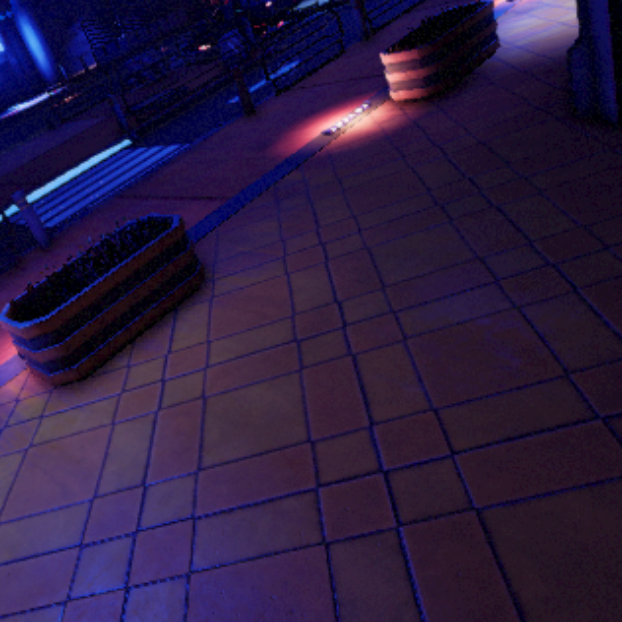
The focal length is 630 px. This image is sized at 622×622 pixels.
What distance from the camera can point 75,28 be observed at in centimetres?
3972

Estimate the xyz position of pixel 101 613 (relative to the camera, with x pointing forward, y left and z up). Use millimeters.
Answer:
(3862, 1337, -1907)

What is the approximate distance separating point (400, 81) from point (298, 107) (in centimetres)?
292

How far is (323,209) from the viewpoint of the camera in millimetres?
8053

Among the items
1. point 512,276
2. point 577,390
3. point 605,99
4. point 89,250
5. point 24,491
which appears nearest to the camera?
point 577,390

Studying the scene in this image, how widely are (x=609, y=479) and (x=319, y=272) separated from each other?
356cm

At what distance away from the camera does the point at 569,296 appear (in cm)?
522

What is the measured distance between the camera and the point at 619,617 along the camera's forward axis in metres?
3.17

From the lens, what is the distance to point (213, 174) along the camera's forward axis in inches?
427

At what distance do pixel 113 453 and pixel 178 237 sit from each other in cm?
263

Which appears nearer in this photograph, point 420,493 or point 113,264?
point 420,493

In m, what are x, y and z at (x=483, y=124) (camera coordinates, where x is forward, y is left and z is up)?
(8.74, -2.19, 2.47)

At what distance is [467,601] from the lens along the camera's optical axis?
11.1 ft

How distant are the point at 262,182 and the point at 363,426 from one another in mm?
5809

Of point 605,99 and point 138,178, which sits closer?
point 605,99

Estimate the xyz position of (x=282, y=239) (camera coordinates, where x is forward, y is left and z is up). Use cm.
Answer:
(770, 39, 88)

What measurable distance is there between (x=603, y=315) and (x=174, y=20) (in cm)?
4228

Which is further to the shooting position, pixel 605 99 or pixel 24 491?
pixel 605 99

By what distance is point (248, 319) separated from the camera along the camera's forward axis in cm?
633

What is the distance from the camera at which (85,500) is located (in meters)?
4.76

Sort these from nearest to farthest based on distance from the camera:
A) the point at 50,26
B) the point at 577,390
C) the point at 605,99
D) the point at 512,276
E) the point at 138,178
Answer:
the point at 577,390, the point at 512,276, the point at 605,99, the point at 138,178, the point at 50,26

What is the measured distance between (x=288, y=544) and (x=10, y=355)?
4.99m

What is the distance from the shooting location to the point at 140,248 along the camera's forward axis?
6698mm
